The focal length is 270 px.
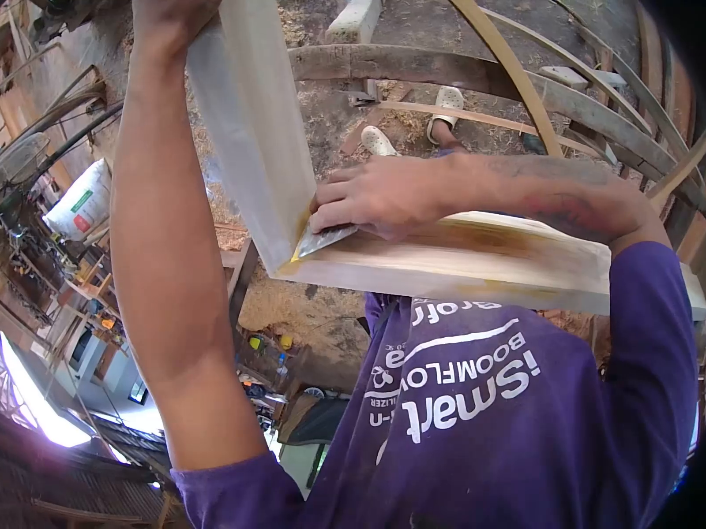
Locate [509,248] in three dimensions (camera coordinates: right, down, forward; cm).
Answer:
(19.7, -2.1, 30.0)

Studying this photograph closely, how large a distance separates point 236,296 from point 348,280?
1.513 metres

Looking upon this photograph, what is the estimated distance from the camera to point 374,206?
0.785 feet

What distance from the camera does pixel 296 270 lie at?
1.093 ft

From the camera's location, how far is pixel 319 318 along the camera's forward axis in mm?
2509

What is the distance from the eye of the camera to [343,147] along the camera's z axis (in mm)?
1190

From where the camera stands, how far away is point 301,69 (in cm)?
28.5

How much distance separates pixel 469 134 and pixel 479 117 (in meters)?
0.379

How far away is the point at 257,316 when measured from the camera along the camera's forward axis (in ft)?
7.420

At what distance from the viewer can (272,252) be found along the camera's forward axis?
0.316 meters

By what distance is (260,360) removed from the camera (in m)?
2.090

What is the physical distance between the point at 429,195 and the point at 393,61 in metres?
0.184

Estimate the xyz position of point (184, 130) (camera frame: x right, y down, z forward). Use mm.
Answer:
(-106, -89, 136)

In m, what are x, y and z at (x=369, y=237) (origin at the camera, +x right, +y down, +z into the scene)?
(0.020, -0.033, 0.327)

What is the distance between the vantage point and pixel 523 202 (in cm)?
20.9

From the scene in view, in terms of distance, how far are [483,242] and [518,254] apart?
50mm
